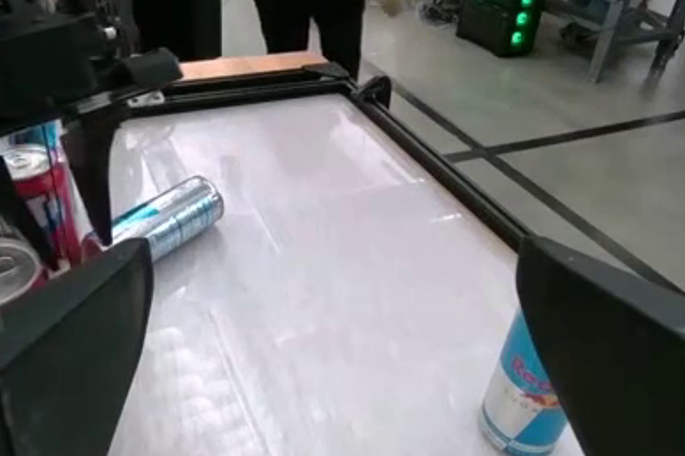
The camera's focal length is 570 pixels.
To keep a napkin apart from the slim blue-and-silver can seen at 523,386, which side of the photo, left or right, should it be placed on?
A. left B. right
A
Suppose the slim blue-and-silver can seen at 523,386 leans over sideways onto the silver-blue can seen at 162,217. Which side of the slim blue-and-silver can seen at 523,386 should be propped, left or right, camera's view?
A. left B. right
A
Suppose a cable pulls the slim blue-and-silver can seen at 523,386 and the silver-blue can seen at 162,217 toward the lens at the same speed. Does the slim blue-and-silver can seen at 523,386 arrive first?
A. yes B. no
A
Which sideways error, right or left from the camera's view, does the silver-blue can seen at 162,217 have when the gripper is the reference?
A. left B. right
A
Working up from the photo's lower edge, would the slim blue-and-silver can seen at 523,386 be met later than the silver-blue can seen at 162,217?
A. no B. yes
A
